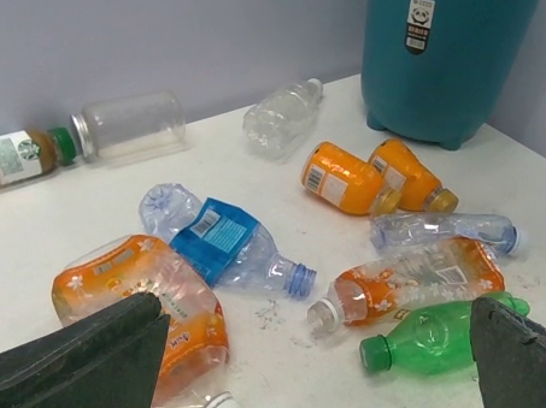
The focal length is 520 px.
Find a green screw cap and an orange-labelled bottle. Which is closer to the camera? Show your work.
Green screw cap: at (375, 354), depth ~ 44.9 cm
Orange-labelled bottle: at (340, 176), depth ~ 60.5 cm
Compare the depths: 44.9 < 60.5
Closer to the camera: green screw cap
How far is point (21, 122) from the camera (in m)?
0.602
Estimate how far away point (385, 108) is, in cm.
74.8
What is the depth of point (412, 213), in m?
0.644
